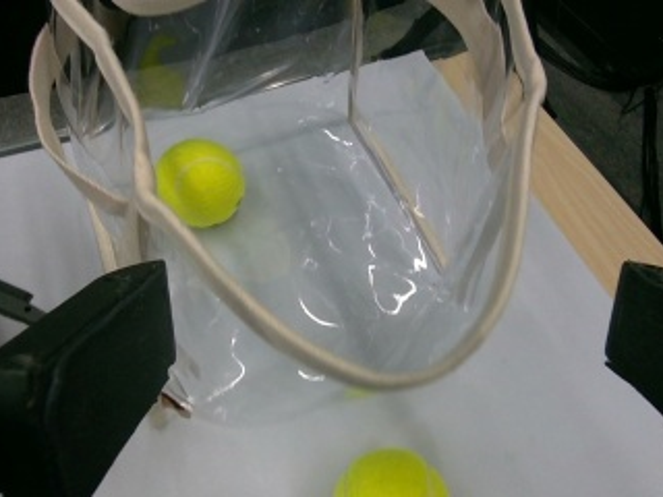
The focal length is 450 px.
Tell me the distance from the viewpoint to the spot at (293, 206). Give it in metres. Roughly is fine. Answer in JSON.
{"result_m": 0.38}
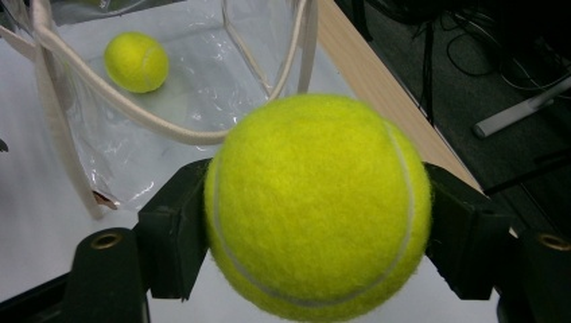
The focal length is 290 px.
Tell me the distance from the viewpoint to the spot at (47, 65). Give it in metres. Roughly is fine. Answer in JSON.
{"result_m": 0.15}
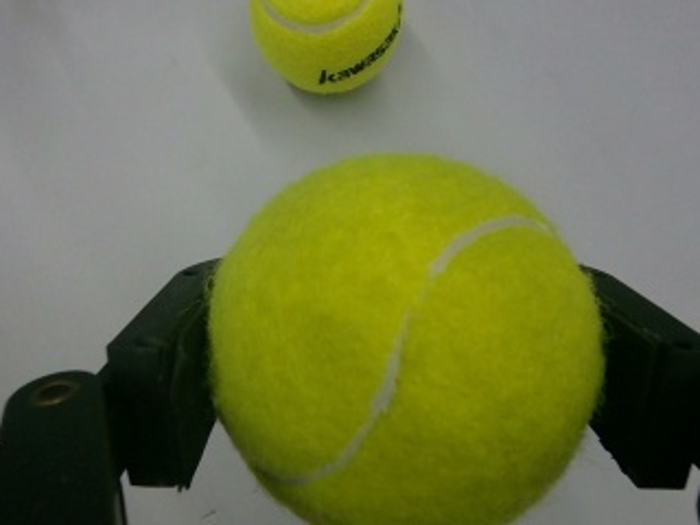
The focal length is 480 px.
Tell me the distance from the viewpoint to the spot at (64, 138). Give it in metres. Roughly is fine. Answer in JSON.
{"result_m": 0.22}
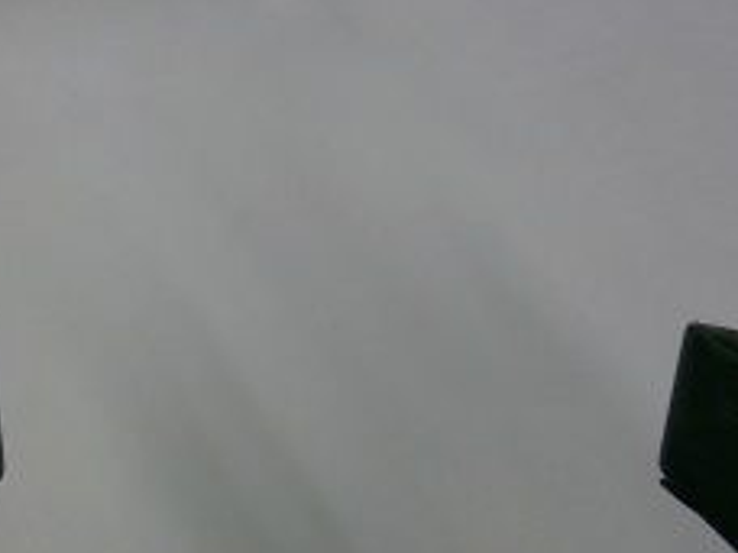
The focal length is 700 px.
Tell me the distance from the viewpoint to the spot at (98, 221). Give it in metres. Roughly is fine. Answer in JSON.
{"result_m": 0.22}
